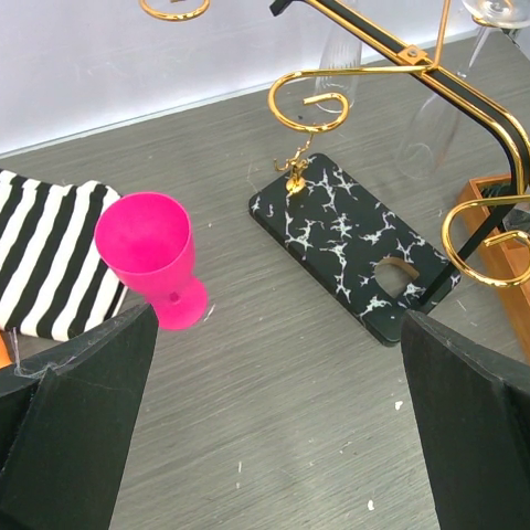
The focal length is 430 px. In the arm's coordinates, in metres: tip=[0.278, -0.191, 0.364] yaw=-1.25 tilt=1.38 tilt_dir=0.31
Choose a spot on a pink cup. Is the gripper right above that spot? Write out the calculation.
Pink cup: at (142, 232)
Spot straight below the gripper: (265, 440)
Error right in the image ≈ -0.126 m
Error up in the image ≈ 0.176 m
Image right, in the arm's axes = (cos(yaw), sin(yaw)) = (cos(-1.25), sin(-1.25)) = (0.315, -0.949)
Image up, in the arm's axes = (-sin(yaw), cos(yaw)) = (0.949, 0.315)
Move = error right × image right + error up × image up = -0.126 × (0.315, -0.949) + 0.176 × (0.949, 0.315) = (0.127, 0.175) m
New position = tip + move = (0.278, -0.191) + (0.127, 0.175) = (0.405, -0.016) m
Distance to move = √(0.127² + 0.175²) = 0.216 m
Lined up (within 0.02 m)? 0.216 ≥ 0.02, so no
